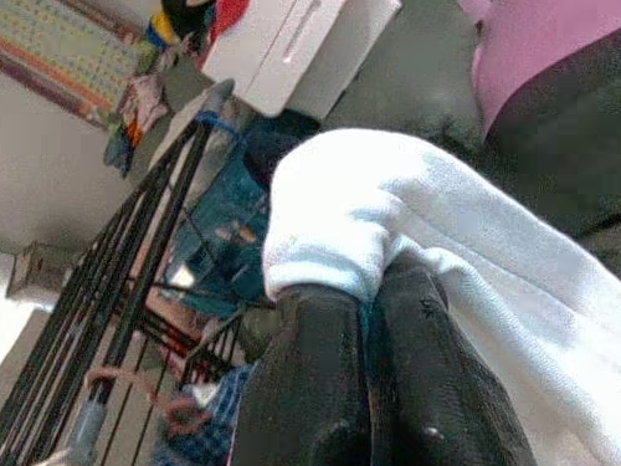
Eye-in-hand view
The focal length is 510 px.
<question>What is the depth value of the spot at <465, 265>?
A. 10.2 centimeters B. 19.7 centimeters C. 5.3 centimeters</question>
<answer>A.</answer>
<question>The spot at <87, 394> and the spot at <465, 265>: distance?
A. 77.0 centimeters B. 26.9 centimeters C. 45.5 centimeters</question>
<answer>C.</answer>
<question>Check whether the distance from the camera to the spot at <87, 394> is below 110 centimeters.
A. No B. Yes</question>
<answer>B.</answer>
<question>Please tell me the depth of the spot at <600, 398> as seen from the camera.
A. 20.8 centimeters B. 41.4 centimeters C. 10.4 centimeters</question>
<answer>C.</answer>
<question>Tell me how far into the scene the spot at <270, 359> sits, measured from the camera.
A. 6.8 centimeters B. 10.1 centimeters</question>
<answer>A.</answer>
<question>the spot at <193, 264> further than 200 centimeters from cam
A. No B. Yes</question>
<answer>A.</answer>
